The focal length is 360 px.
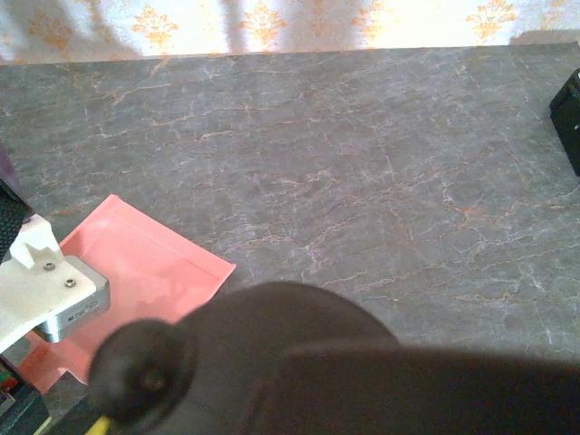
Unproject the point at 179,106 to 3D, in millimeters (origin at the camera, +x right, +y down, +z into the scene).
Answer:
(-138, -131, 428)

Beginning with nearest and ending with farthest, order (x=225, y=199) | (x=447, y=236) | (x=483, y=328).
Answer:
(x=483, y=328)
(x=447, y=236)
(x=225, y=199)

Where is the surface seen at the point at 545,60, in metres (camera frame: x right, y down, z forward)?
(0.317, -0.195, 0.443)

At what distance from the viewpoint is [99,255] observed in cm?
32.2

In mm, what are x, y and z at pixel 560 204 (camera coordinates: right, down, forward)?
(250, -9, 328)

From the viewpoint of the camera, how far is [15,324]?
0.598 feet

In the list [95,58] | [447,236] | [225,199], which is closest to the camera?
[447,236]

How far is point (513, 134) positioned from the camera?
1.240ft

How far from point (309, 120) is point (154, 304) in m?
0.250

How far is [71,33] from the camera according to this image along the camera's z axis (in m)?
0.468

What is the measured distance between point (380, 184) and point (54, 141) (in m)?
0.370

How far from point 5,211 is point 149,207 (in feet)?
0.680

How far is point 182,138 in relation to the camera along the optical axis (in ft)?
1.308

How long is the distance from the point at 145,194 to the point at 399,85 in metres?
0.318

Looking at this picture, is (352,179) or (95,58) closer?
(352,179)

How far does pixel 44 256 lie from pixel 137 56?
0.374m

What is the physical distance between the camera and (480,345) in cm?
26.5

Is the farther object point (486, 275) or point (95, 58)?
point (95, 58)

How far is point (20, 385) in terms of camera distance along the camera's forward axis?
195 mm

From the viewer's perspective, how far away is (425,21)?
0.441 meters

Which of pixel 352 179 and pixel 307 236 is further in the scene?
pixel 352 179

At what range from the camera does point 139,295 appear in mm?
300

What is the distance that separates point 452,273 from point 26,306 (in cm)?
30.0
